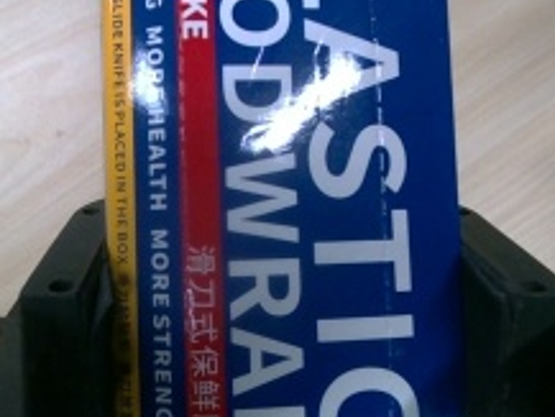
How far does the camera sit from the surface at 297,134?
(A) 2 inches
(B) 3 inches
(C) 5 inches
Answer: B
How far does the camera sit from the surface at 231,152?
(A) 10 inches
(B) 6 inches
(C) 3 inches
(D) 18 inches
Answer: C
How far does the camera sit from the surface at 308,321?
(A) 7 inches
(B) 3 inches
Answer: B
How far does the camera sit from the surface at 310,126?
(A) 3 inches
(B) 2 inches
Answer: A
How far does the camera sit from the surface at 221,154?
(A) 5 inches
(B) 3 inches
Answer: B
